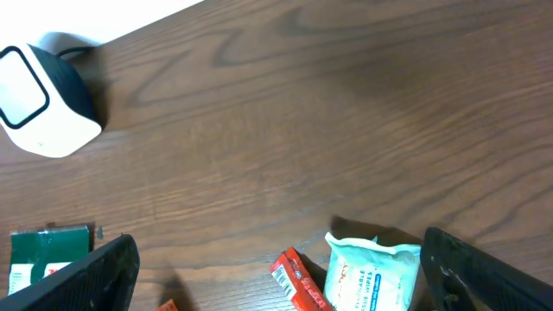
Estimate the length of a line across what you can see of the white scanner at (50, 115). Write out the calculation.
Actual size ≈ 13.3 cm
Opposite edges: (50, 53), (50, 156)
Size in the image = 156 - 53 = 103 px
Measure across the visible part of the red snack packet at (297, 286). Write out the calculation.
Actual size ≈ 2.8 cm
Opposite edges: (286, 294), (311, 278)
Size in the image = √((311 - 286)² + (294 - 278)²) = 30 px
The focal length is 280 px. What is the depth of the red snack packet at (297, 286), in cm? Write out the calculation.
Depth = focal length × actual size / size in the image = 280 × 2.8 / 30 = 26.1 cm
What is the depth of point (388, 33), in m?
0.292
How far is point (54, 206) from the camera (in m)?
0.384
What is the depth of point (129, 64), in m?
0.385
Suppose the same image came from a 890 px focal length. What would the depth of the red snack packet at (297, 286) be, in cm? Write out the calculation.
Depth = focal length × actual size / size in the image = 890 × 2.8 / 30 = 83.1 cm
